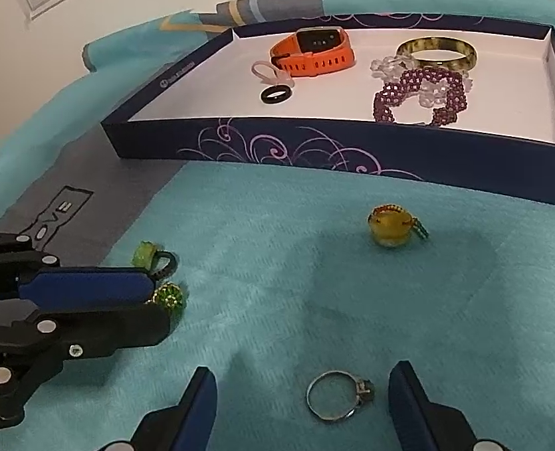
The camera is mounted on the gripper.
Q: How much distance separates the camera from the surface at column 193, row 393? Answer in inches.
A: 3.9in.
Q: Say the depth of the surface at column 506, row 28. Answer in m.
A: 0.256m.
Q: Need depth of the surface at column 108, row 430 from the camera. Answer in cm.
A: 13.0cm.
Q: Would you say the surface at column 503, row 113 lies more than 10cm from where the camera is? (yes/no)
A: Yes.
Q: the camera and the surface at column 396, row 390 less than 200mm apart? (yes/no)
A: Yes.
